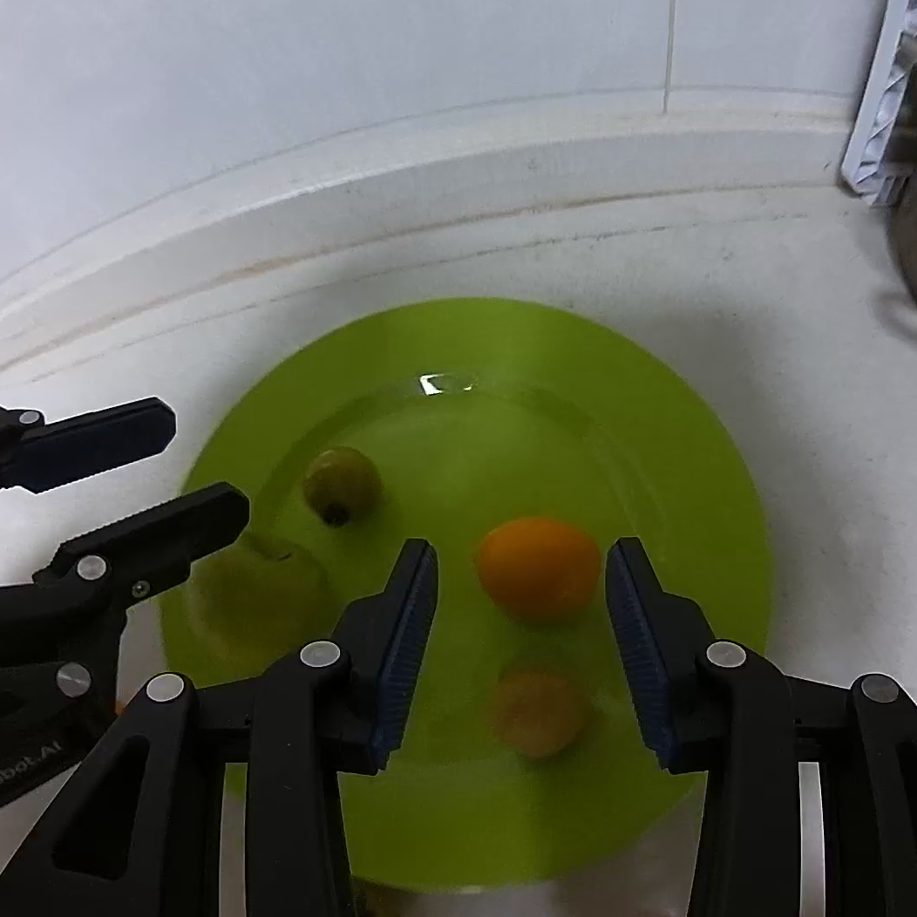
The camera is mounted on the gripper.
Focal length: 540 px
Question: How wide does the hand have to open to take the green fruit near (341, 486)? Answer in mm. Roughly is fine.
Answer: 27 mm.

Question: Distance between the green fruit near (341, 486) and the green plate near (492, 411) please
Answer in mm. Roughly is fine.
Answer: 66 mm.

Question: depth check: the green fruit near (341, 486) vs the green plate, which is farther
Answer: The green plate.

